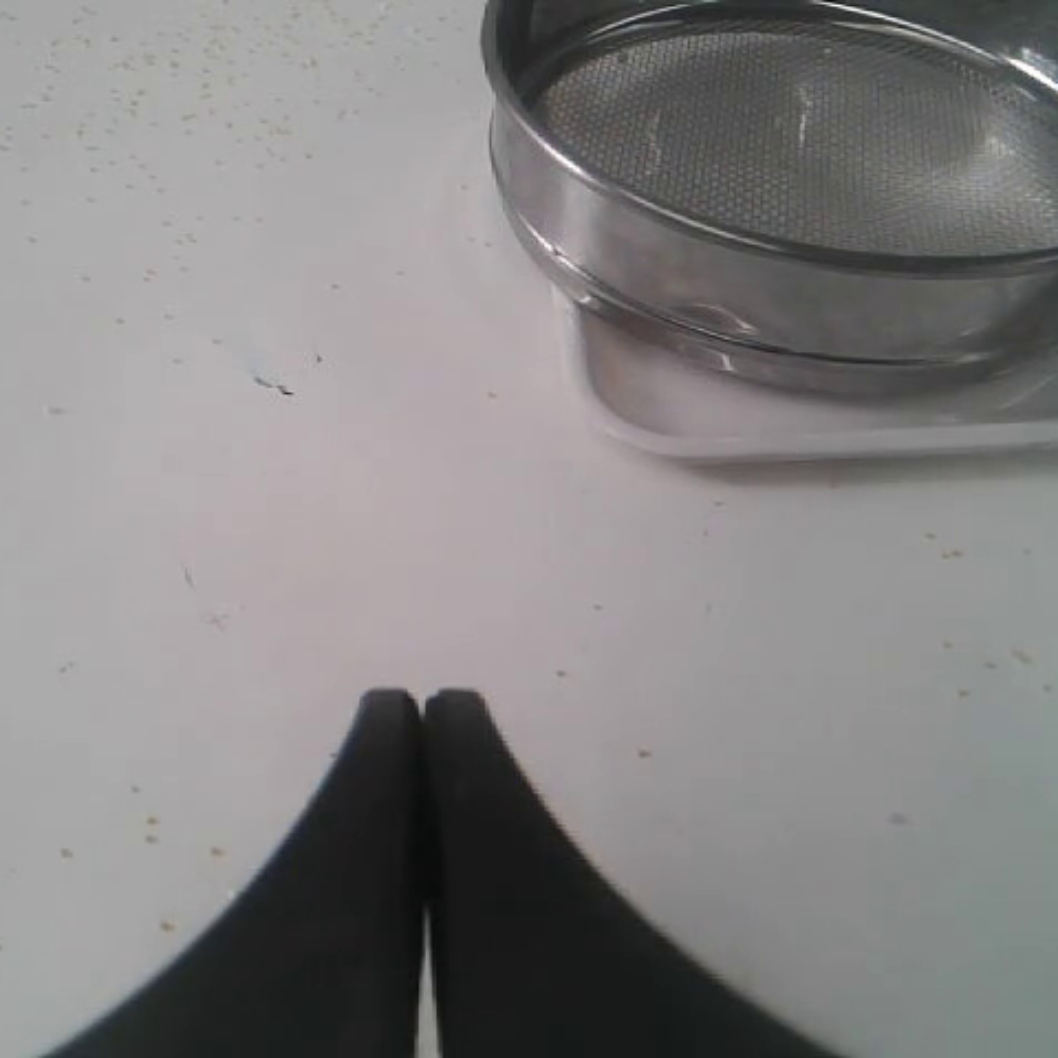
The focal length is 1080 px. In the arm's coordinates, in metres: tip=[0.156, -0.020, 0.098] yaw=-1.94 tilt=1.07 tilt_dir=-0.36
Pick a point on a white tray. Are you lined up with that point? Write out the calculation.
White tray: pixel (664, 406)
Going straight down, the gripper lands at: (421, 1038)
Error right in the image ≈ 0.070 m
Error up in the image ≈ 0.161 m
Image right, in the arm's axes = (cos(yaw), sin(yaw)) = (cos(-1.94), sin(-1.94)) = (-0.361, -0.933)
Image up, in the arm's axes = (-sin(yaw), cos(yaw)) = (0.933, -0.361)
Move = error right × image right + error up × image up = 0.070 × (-0.361, -0.933) + 0.161 × (0.933, -0.361) = (0.125, -0.123) m
Goal = tip + move = (0.156, -0.020) + (0.125, -0.123) = (0.281, -0.143) m
Distance to move = √(0.125² + (-0.123)²) = 0.175 m
Lined up (within 0.02 m)? 0.175 ≥ 0.02, so no
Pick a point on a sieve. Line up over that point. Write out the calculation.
Sieve: pixel (856, 199)
Going straight down, the gripper lands at: (421, 1038)
Error right in the image ≈ 0.136 m
Error up in the image ≈ 0.233 m
Image right, in the arm's axes = (cos(yaw), sin(yaw)) = (cos(-1.94), sin(-1.94)) = (-0.361, -0.933)
Image up, in the arm's axes = (-sin(yaw), cos(yaw)) = (0.933, -0.361)
Move = error right × image right + error up × image up = 0.136 × (-0.361, -0.933) + 0.233 × (0.933, -0.361) = (0.168, -0.211) m
Goal = tip + move = (0.156, -0.020) + (0.168, -0.211) = (0.324, -0.231) m
Distance to move = √(0.168² + (-0.211)²) = 0.270 m
Lined up to begin with (within 0.02 m)? 0.270 ≥ 0.02, so no
